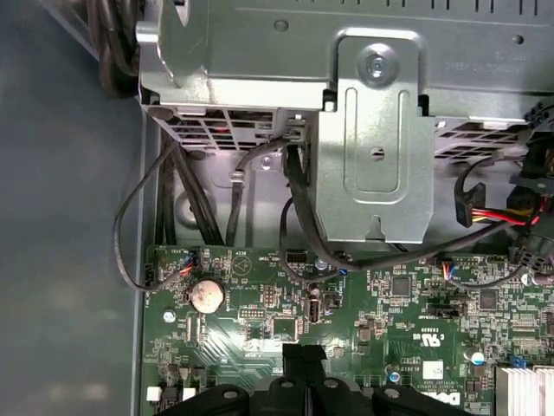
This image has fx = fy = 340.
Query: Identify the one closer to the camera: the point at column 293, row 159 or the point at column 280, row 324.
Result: The point at column 293, row 159.
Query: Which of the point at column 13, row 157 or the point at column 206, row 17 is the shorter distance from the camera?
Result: The point at column 13, row 157.
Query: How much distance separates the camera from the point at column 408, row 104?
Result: 14.0 centimetres.
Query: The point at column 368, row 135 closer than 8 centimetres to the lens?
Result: No.
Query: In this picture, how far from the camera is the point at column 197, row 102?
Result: 14.0 centimetres.
